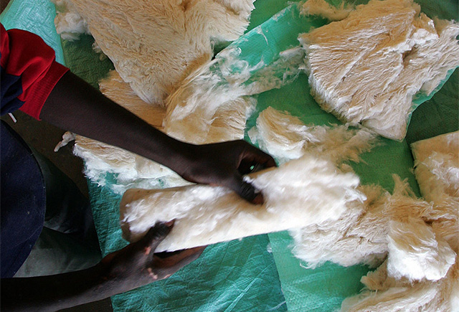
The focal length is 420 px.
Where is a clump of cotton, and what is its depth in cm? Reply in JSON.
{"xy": [241, 216], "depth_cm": 70.0}
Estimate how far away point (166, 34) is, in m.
0.909
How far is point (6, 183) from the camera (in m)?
0.665
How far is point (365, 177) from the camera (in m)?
0.894
